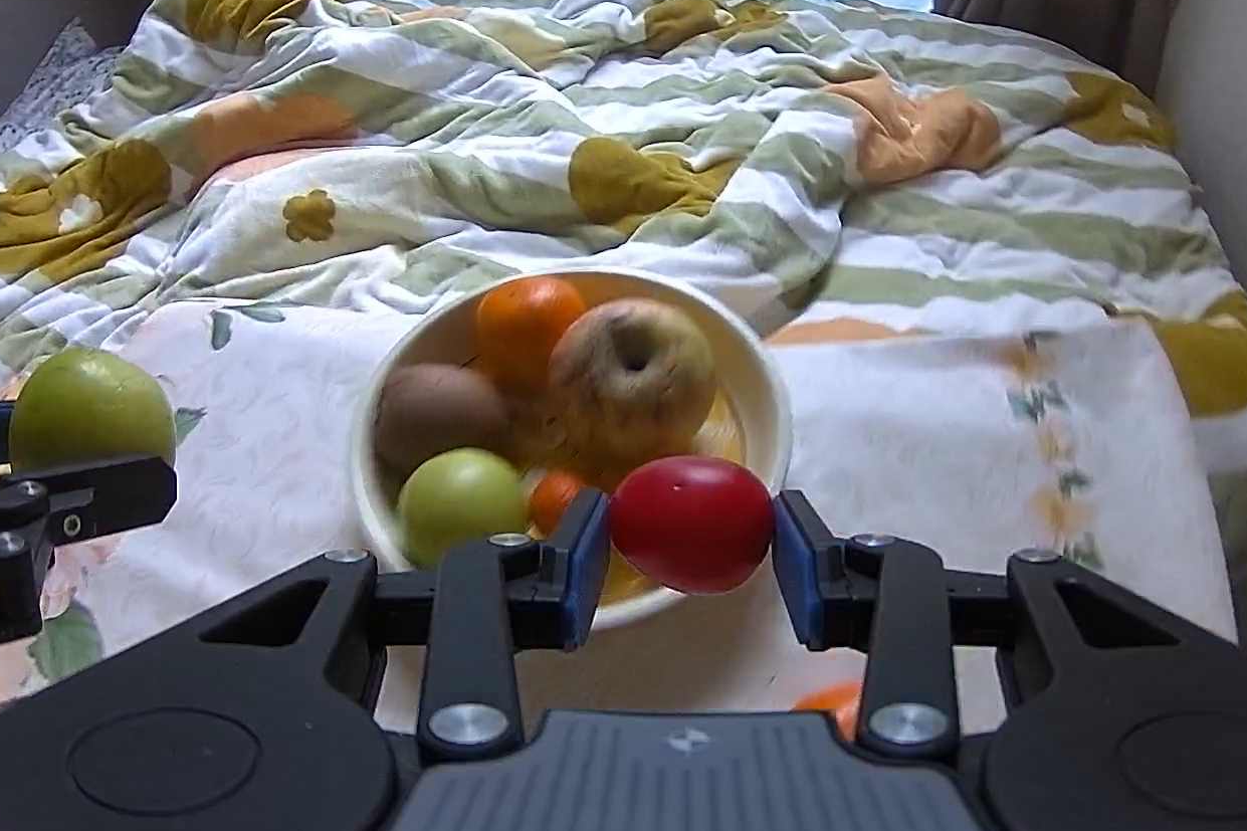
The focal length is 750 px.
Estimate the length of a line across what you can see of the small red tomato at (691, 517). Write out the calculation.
Actual span ≈ 2.6 cm
Opposite edges: (691, 455), (691, 593)
Span in pixels = 593 - 455 = 138 px
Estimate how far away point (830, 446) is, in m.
0.348
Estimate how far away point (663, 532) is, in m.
0.129
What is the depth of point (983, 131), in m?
0.837
